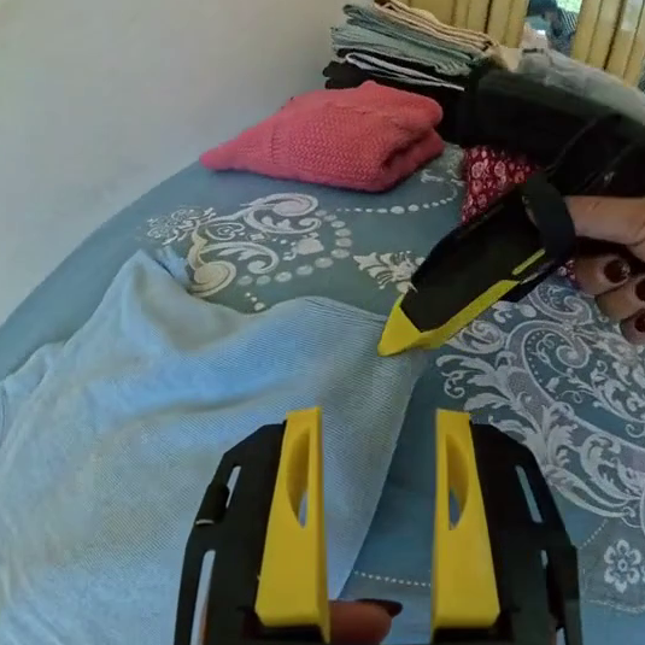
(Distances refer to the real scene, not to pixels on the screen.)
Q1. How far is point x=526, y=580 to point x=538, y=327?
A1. 13.3 inches

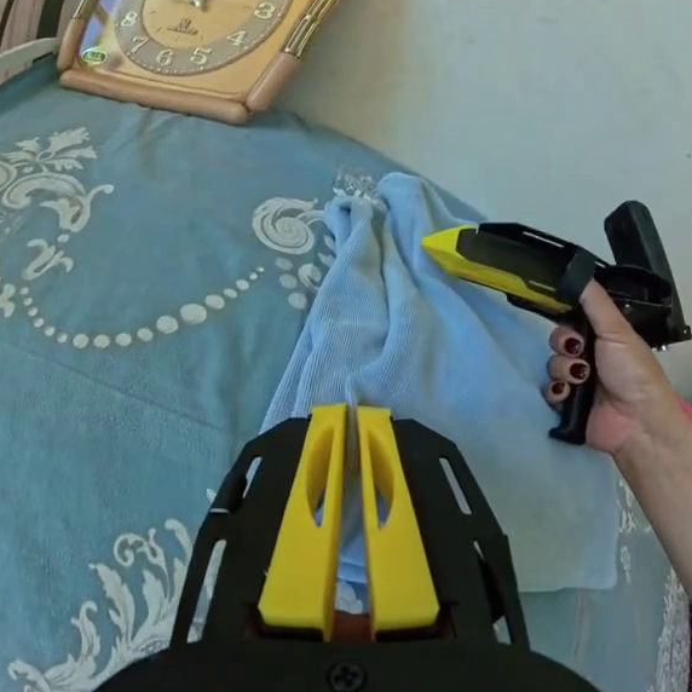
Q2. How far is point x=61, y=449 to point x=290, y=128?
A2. 21.3 inches

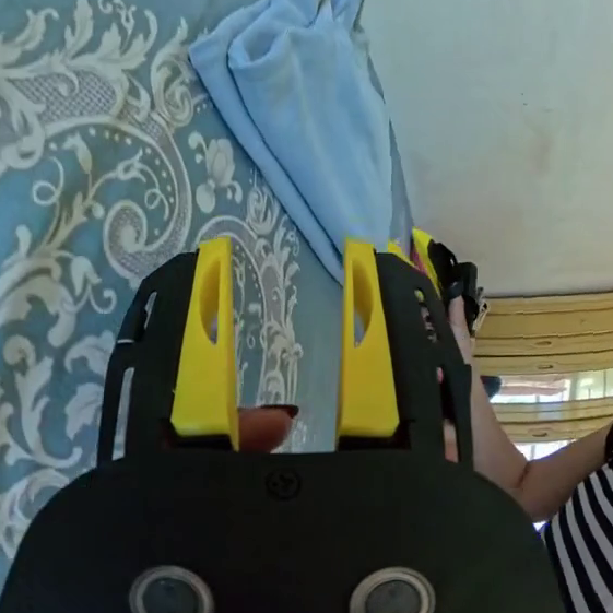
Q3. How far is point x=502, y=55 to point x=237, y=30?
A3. 33.2 inches

